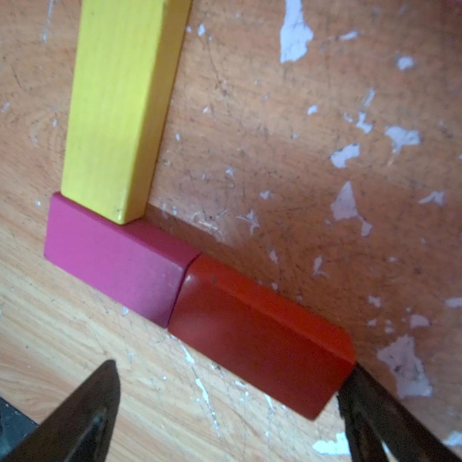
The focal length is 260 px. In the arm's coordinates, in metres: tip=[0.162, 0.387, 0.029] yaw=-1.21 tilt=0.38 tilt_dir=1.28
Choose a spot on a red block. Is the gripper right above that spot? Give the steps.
Red block: pixel (261, 340)
Where the gripper would land: (229, 373)
Error right in the image ~ 0.011 m
Error up in the image ~ 0.016 m
Image right, in the arm's axes = (cos(yaw), sin(yaw)) = (cos(-1.21), sin(-1.21)) = (0.353, -0.936)
Image up, in the arm's axes = (-sin(yaw), cos(yaw)) = (0.936, 0.353)
Move = error right * image right + error up * image up = 0.011 * (0.353, -0.936) + 0.016 * (0.936, 0.353) = (0.019, -0.005) m
New position = tip + move = (0.162, 0.387) + (0.019, -0.005) = (0.181, 0.382) m
Distance to move = sqrt(0.019**2 + (-0.005)**2) = 0.01965 m
Lined up (within 0.02 m)? 0.01965 < 0.02, so yes
